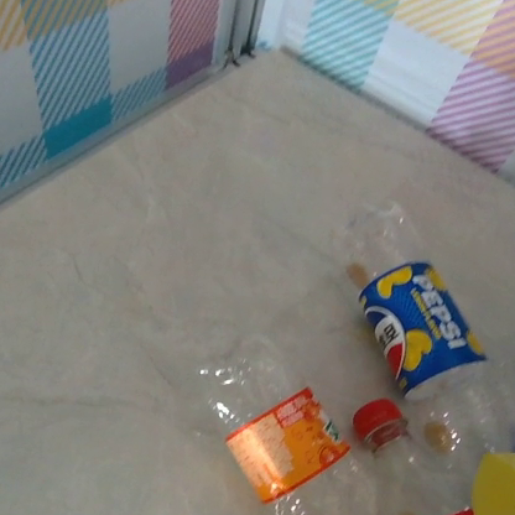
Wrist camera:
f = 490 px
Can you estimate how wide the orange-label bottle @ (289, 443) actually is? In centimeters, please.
5.6 centimeters
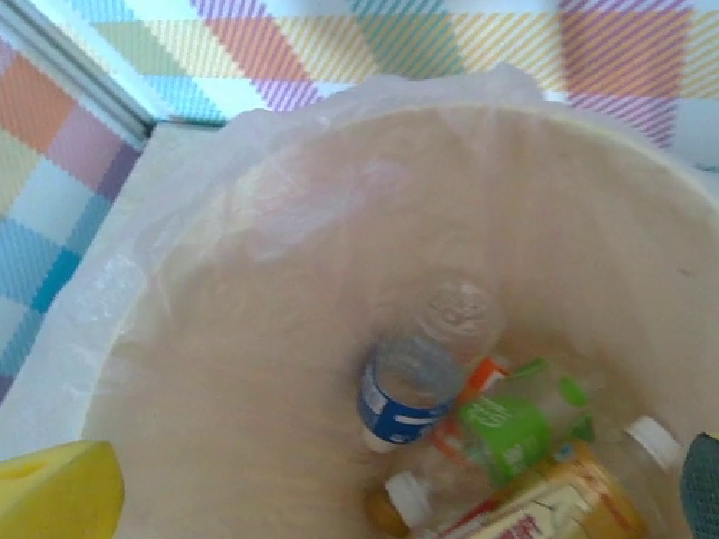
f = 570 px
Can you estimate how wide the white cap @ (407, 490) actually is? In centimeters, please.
2.5 centimeters
